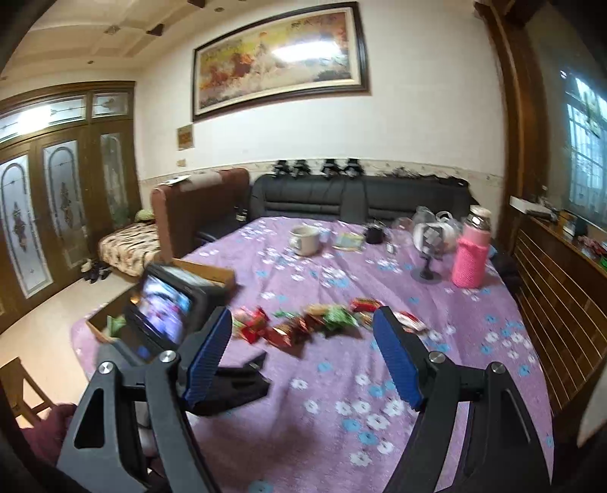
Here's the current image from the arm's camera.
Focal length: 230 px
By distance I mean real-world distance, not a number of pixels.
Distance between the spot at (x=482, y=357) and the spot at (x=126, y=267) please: The actual distance between the spot at (x=482, y=357) and the spot at (x=126, y=267) is close to 99.5 in.
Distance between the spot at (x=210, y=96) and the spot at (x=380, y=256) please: The actual distance between the spot at (x=210, y=96) and the spot at (x=380, y=256) is close to 94.5 in.
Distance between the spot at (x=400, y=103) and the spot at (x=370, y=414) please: The actual distance between the spot at (x=400, y=103) and the spot at (x=370, y=414) is close to 75.2 in.
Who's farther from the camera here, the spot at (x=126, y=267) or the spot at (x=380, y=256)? Of the spot at (x=126, y=267) and the spot at (x=380, y=256), the more distant from the viewpoint is the spot at (x=126, y=267).
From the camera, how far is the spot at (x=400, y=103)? The distance between the camera and the spot at (x=400, y=103) comes out to 55.8 in.
